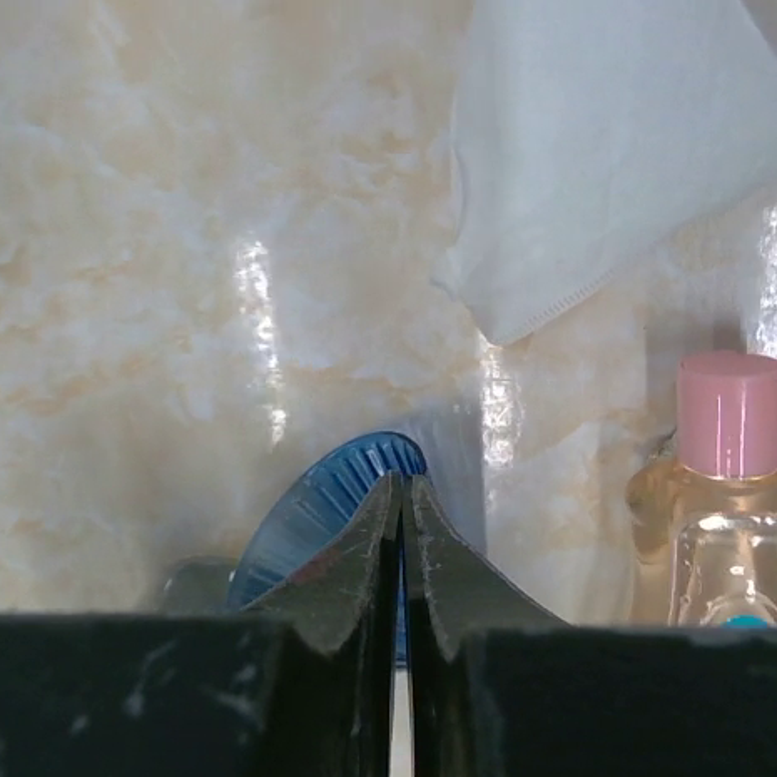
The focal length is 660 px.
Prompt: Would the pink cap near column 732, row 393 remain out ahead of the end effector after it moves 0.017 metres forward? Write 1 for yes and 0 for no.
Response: 1

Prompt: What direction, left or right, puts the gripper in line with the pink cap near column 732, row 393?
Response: To center on the pink cap near column 732, row 393, the arm must translate right.

